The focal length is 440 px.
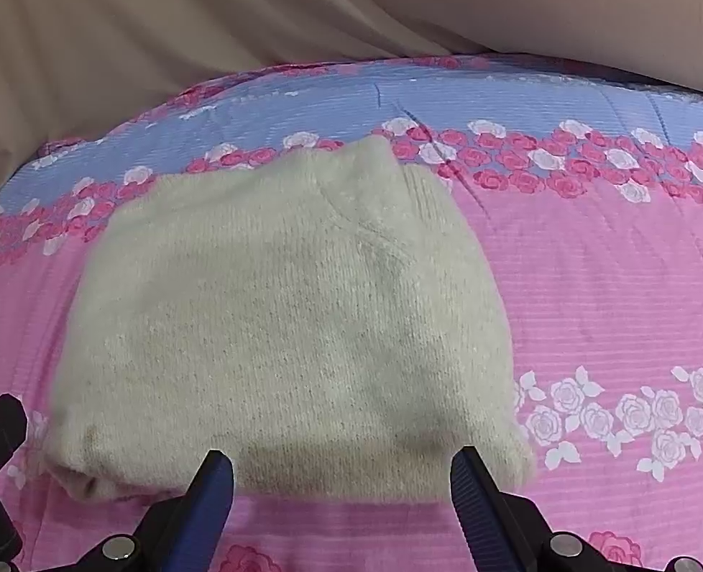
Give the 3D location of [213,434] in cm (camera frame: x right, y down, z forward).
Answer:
(-6.2, 6.5, 18.3)

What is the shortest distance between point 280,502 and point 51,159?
0.66 metres

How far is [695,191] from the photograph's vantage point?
345 mm

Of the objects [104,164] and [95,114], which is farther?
[95,114]

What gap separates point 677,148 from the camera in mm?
395

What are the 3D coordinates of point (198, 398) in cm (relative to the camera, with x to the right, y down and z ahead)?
(-7.1, 5.1, 19.2)

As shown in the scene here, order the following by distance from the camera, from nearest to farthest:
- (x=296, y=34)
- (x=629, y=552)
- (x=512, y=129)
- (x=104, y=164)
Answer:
(x=629, y=552) < (x=512, y=129) < (x=104, y=164) < (x=296, y=34)

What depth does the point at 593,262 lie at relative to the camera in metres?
0.30

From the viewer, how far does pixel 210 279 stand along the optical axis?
0.23 meters

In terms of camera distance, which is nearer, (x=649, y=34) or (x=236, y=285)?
(x=236, y=285)

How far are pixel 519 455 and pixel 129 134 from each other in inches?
24.54

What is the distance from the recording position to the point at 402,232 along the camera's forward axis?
22.5cm

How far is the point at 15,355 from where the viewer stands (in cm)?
30.4

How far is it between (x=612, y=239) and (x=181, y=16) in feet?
2.12

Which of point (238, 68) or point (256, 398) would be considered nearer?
point (256, 398)

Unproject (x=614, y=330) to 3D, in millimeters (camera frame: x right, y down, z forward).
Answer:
(178, 25, 260)

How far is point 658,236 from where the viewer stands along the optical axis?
311 mm

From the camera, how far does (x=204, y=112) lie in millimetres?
550

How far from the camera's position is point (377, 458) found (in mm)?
180

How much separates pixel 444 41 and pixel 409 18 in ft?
0.22

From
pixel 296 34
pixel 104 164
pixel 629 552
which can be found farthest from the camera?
pixel 296 34

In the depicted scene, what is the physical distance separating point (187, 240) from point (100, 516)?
17.6 centimetres

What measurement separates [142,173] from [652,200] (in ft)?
1.78
